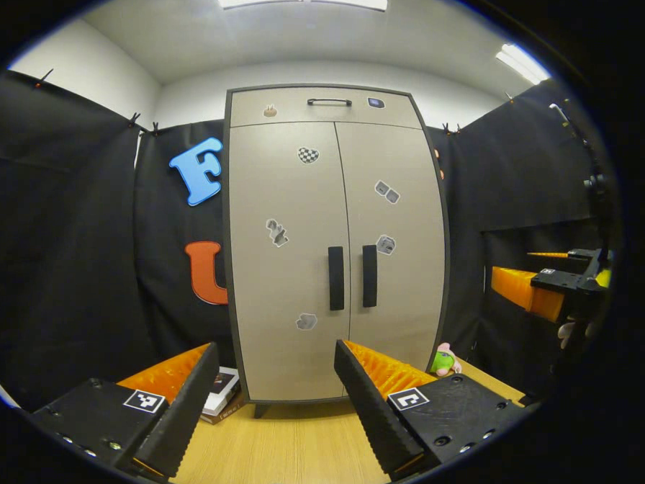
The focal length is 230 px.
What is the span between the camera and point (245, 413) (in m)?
0.506

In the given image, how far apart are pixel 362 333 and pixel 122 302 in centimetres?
84.0

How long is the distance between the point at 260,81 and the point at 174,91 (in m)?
0.680

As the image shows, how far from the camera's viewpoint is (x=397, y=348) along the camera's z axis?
51.6 cm

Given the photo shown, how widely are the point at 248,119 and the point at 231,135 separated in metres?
0.063

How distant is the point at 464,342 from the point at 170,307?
1.600 metres

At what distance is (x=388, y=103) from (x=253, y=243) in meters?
0.544

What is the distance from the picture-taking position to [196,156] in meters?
0.842

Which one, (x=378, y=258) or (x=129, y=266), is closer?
(x=378, y=258)

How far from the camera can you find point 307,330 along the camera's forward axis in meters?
0.469

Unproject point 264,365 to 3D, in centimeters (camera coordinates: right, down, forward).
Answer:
(-12.3, 33.0, 45.6)

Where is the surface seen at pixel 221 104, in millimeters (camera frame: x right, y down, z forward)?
(-623, -1069, 1178)

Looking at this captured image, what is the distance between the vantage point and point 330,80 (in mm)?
1325

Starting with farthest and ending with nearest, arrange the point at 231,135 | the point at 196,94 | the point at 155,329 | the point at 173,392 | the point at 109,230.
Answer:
the point at 196,94
the point at 155,329
the point at 109,230
the point at 231,135
the point at 173,392

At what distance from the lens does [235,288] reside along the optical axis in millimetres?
435

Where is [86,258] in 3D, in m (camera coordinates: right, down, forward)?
(-0.760, 0.060, 0.452)

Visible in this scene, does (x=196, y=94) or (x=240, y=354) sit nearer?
(x=240, y=354)

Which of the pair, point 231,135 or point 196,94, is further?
point 196,94

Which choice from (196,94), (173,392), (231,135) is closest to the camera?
(173,392)

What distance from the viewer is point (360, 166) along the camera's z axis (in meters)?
0.489

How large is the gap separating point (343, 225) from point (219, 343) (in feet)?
2.612

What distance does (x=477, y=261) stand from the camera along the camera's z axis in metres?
1.084

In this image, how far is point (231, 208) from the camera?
43.1 centimetres
